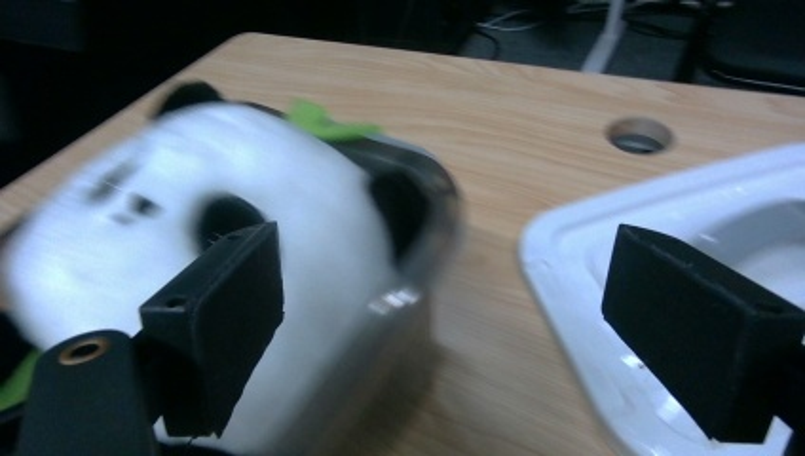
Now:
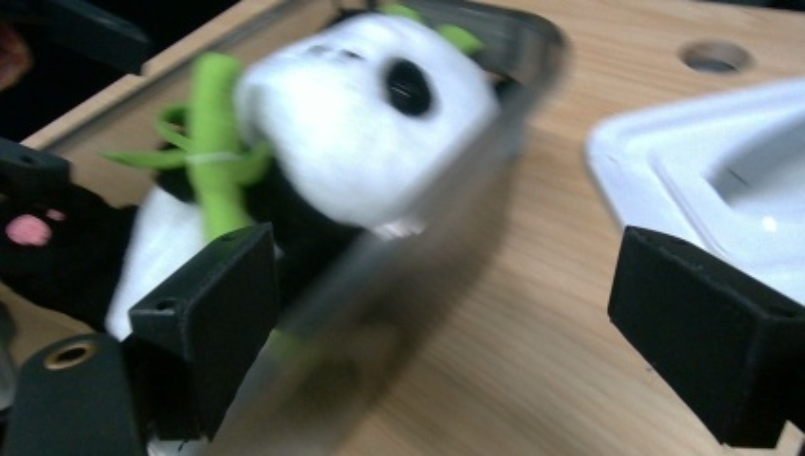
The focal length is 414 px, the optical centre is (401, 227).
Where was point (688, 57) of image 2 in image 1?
[614, 135]
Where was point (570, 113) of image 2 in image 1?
[502, 205]
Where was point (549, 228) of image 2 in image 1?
[486, 353]
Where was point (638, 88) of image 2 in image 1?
[569, 173]
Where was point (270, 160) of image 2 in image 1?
hidden
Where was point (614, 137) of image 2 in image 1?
[547, 237]
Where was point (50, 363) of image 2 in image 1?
on the gripper
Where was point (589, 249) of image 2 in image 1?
[531, 378]
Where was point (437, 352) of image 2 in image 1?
out of view
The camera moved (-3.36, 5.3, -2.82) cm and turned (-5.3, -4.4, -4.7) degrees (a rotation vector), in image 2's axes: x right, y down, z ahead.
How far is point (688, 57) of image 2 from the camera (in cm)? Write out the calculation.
Same point in image 1: (614, 135)
Lens distortion: small
Corrected for the turn = (614, 135) rotated by (5.3, 4.4, 4.7) degrees = (671, 109)
Disparity in y = 109 − 57 = 52 px
Pixels from centre = 109 − 227 = -118 px
Depth = (focal length × move down − pixels from centre × move ahead) ÷ disparity = (414 × 5.3 − (-118) × (-2.82)) ÷ 52 = (2194.2 − 332.76) ÷ 52 = 1861.44 ÷ 52 = 35.8 cm
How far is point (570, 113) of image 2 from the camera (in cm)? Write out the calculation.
Same point in image 1: (502, 205)
Lens distortion: small
Corrected for the turn = (502, 205) rotated by (5.3, 4.4, 4.7) degrees = (541, 175)
Disparity in y = 175 − 113 = 62 px
Pixels from centre = 175 − 227 = -52 px
Depth = (focal length × move down − pixels from centre × move ahead) ÷ disparity = (414 × 5.3 − (-52) × (-2.82)) ÷ 62 = (2194.2 − 146.64) ÷ 62 = 2047.56 ÷ 62 = 33.0 cm
